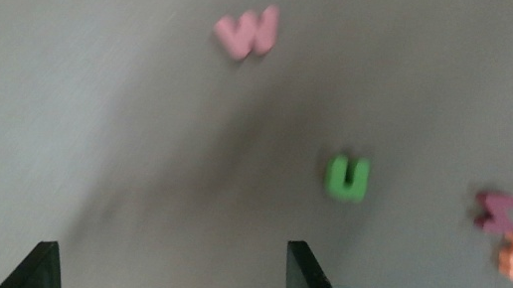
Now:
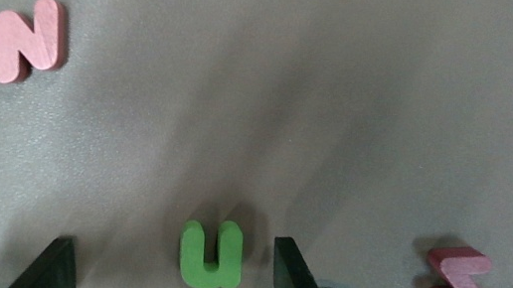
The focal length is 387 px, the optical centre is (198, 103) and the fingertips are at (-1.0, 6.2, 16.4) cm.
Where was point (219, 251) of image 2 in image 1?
[354, 175]
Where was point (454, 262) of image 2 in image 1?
[494, 200]
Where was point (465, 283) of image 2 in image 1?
[500, 213]
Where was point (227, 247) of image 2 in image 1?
[359, 174]
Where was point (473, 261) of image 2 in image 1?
[506, 200]
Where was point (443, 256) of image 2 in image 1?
[488, 195]
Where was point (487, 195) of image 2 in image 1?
out of view
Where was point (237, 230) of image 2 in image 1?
[366, 163]
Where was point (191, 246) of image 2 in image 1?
[337, 170]
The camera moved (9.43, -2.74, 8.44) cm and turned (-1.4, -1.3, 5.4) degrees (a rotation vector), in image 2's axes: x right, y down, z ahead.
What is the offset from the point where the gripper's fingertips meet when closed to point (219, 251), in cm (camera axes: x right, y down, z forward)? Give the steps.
Match in image 1: (354, 175)
Lens distortion: small
Without the rotation = (354, 175) rotated by (1.4, 1.3, -5.4) degrees = (369, 150)
Parallax in x = 369 - 219 = 150 px
Pixels from centre = 369 - 198 = 171 px
Depth = (focal length * move right - pixels from centre * move ahead) / parallax = (387 * 9.43 - 171 * 8.44) / 150 = (3649.41 - 1443.24) / 150 = 2206.17 / 150 = 14.7 cm
Right of the camera = (x - centre x) * depth / focal length = (219 - 198) * 14.7 / 387 = 0.8 cm
Down from the camera = (y - centre y) * depth / focal length = (251 - 103) * 14.7 / 387 = 5.6 cm
From the fingertips = (right, down, depth) - fingertips = (0.8, 5.6, 14.7) - (-1.0, 6.2, 16.4) = (1.8, -0.6, -1.7) cm
Between the fingers? yes
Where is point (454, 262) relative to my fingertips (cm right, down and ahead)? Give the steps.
Match in image 1: (494, 200)
Lens distortion: small
Without the rotation = (494, 200) rotated by (1.4, 1.3, -5.4) degrees = (514, 163)
Parallax in y = 163 - 262 = -99 px
Pixels from centre = 163 - 103 = 60 px
Depth = (focal length * move down - pixels from centre * move ahead) / parallax = (387 * (-2.74) - 60 * 8.44) / (-99) = (-1060.38 - 506.4) / (-99) = -1566.78 / (-99) = 15.8 cm
Right of the camera ≈ 10.6 cm
Down from the camera ≈ 6.6 cm
From the fingertips = (right, down, depth) - fingertips = (10.6, 6.6, 15.8) - (-1.0, 6.2, 16.4) = (11.6, 0.4, -0.6) cm
Between the fingers? no
